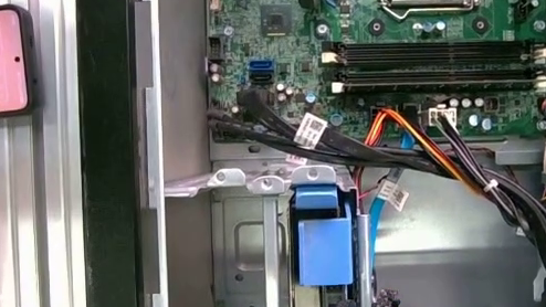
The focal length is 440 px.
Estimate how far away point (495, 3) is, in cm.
31.5
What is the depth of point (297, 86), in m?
0.311
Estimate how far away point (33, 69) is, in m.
0.317
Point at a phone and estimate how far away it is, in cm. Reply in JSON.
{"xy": [4, 61], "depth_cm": 31.1}
